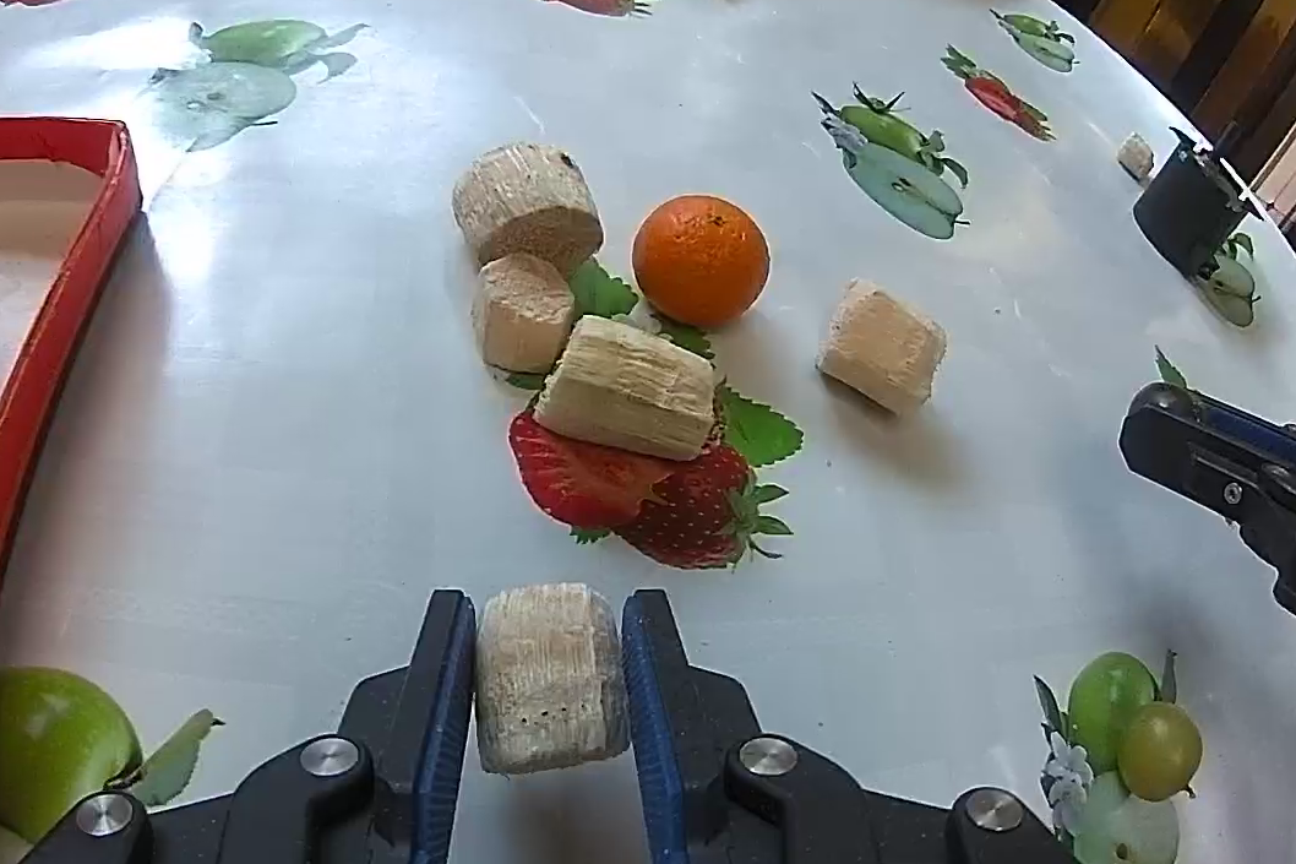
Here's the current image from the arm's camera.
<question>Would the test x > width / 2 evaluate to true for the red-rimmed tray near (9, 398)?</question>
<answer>no</answer>
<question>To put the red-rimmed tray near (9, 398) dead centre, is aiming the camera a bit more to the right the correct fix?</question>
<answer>no</answer>
